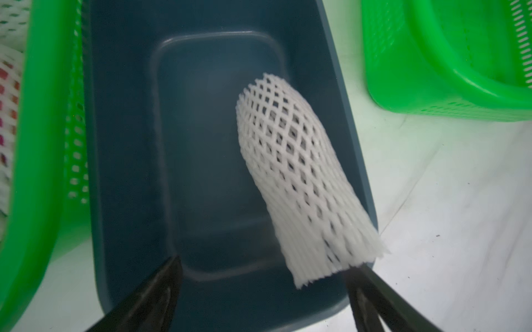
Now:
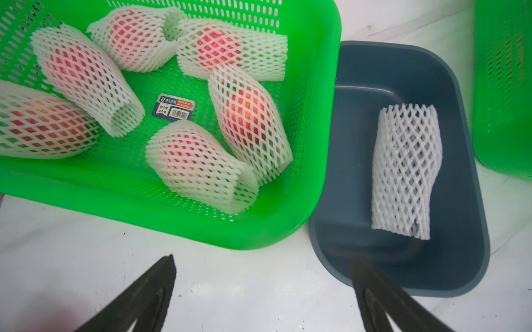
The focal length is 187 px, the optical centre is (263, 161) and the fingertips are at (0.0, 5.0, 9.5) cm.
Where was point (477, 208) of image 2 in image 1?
[360, 178]
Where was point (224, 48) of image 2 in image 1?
out of view
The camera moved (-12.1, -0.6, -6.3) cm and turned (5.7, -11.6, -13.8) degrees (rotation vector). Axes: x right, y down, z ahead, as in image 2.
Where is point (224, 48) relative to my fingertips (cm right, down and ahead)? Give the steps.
In image 1: out of view, so can't triangulate
Depth ≈ 21.6 cm
Right of the camera ≈ -4.6 cm
Down from the camera ≈ -12.2 cm
From the fingertips = (right, down, depth) - fingertips = (-4.6, -12.2, 21.6) - (0.0, 5.0, 9.5) = (-4.6, -17.2, 12.1) cm
Would closing now pinch that exact spot? no
